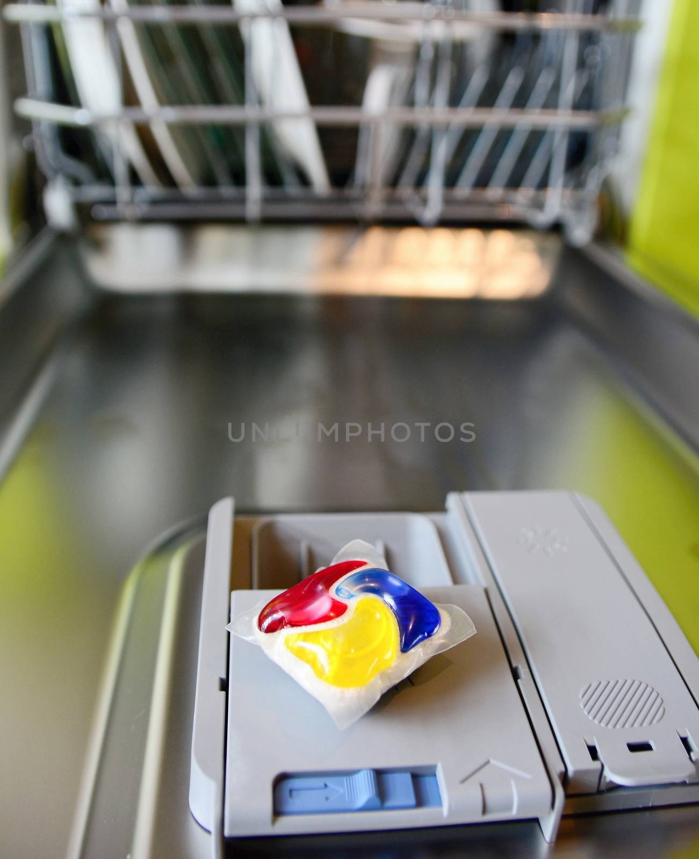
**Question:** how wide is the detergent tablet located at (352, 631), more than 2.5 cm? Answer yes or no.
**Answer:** yes

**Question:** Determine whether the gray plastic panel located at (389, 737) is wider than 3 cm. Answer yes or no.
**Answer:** yes

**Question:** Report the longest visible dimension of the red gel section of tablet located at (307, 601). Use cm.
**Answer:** 2.9

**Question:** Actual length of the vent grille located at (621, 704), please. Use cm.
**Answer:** 1.9

